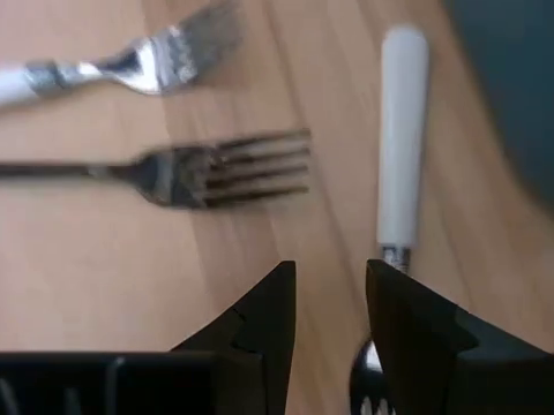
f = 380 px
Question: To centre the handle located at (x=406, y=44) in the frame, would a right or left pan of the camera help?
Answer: right

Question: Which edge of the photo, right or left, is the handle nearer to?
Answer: right

